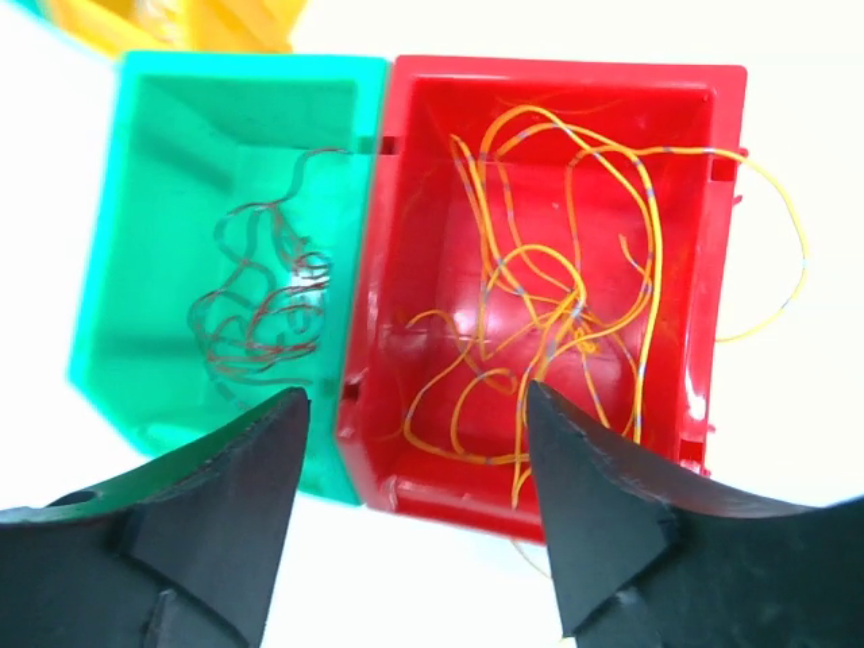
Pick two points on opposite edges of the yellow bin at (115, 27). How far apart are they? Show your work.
Actual size ≈ 12.5 cm
Opposite edges: (62, 29), (292, 29)
Size in the image = 292 - 62 = 230 px
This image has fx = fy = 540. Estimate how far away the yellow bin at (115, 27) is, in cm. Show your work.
Depth = focal length · actual size / size in the image = 540 · 12.5 / 230 = 29.3 cm
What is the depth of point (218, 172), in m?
0.275
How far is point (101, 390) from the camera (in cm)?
22.6
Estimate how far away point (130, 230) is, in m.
0.230
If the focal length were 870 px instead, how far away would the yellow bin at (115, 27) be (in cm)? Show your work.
Depth = focal length · actual size / size in the image = 870 · 12.5 / 230 = 47.3 cm
